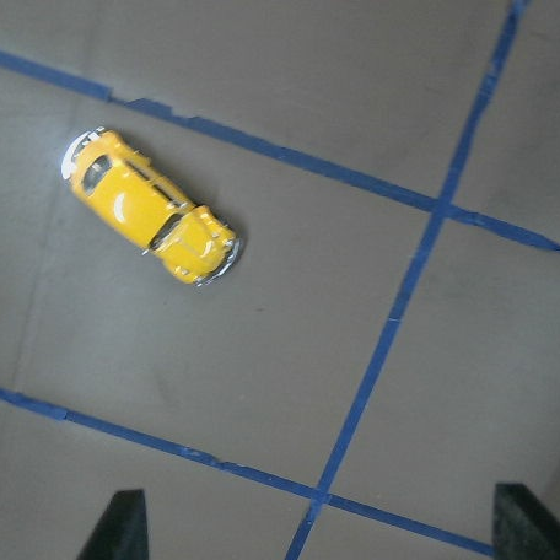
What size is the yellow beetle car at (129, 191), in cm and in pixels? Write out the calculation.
Physical size ≈ 13.5 cm
Endpoints: (71, 143), (225, 271)
Size in the image = sqrt((225 - 71)^2 + (271 - 143)^2) = 200 px
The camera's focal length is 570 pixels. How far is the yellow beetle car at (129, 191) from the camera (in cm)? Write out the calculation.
Depth = focal length * physical size / size in the image = 570 * 13.5 / 200 = 38.5 cm
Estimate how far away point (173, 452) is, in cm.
44.6
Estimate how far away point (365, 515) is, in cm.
45.4
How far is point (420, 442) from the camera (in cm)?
43.5
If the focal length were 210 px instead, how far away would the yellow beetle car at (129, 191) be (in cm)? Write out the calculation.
Depth = focal length * physical size / size in the image = 210 * 13.5 / 200 = 14.2 cm
